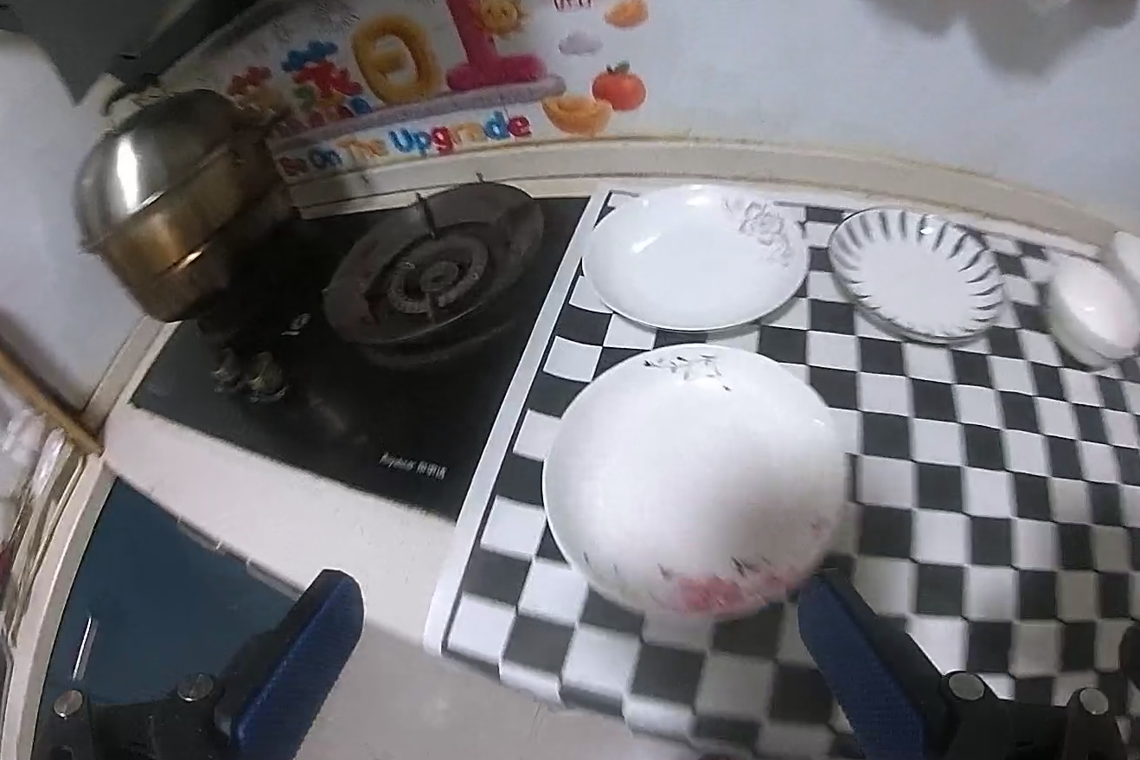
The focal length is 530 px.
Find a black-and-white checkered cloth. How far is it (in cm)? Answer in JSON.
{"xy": [1009, 585], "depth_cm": 20.7}
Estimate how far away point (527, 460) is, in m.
0.325
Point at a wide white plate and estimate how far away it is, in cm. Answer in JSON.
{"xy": [688, 257], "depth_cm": 39.6}
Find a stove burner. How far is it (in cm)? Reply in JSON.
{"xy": [443, 268], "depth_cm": 41.3}
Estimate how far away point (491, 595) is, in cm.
28.2
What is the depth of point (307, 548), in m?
0.323
